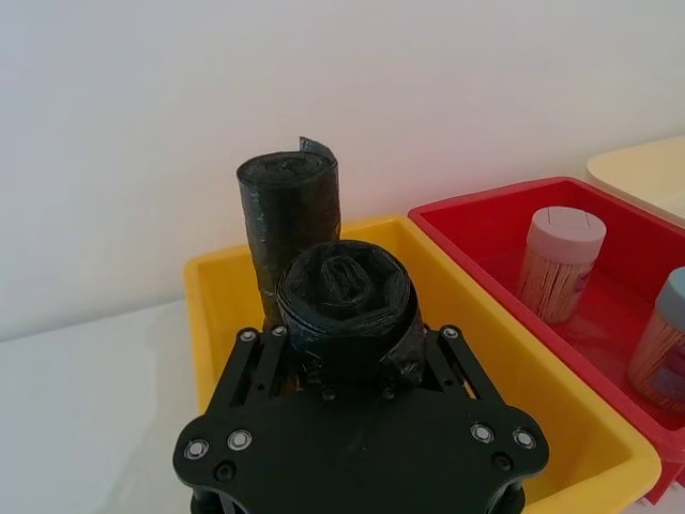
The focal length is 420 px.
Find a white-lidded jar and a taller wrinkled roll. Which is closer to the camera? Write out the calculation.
White-lidded jar: pixel (567, 236), depth ≈ 29.7 cm
Taller wrinkled roll: pixel (289, 187), depth ≈ 18.5 cm
Compare the depths: 18.5 < 29.7
Closer to the camera: taller wrinkled roll
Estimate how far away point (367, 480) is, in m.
0.090
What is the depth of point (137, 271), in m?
0.372
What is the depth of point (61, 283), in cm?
35.6
